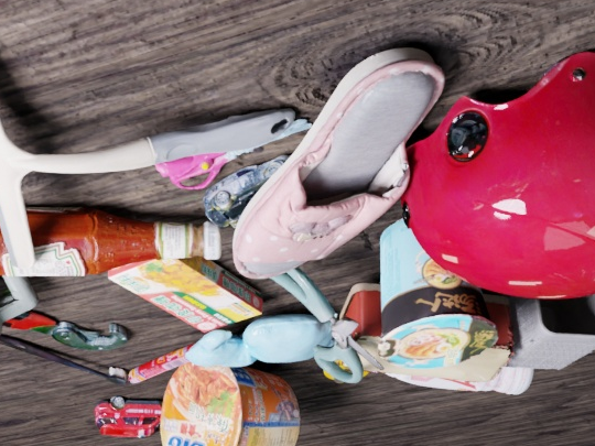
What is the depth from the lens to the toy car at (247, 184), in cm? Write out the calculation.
Opposite edges: (282, 155), (223, 227)
True size across the line of sight ≈ 7.9 cm
Size in pixels = √((282 − 223)² + (227 − 155)²) = 93 px
Focal length ≈ 1010 px
Distance = focal length × true size ÷ size in pixels = 1010 × 7.9 ÷ 93 = 85.8 cm
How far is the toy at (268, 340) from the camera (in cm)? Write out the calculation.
Opposite edges: (186, 352), (332, 340)
True size across the line of sight ≈ 15.9 cm
Size in pixels = √((332 − 186)² + (352 − 340)²) = 146 px
Distance = focal length × true size ÷ size in pixels = 1010 × 15.9 ÷ 146 = 110.0 cm
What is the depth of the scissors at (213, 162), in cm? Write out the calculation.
Opposite edges: (159, 174), (310, 125)
True size across the line of sight ≈ 12.9 cm
Size in pixels = √((310 − 159)² + (174 − 125)²) = 159 px
Distance = focal length × true size ÷ size in pixels = 1010 × 12.9 ÷ 159 = 81.9 cm
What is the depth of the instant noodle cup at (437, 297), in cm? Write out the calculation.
Opposite edges: (404, 221), (405, 369)
True size across the line of sight ≈ 13.7 cm
Size in pixels = √((405 − 404)² + (369 − 221)²) = 148 px
Distance = focal length × true size ÷ size in pixels = 1010 × 13.7 ÷ 148 = 93.5 cm
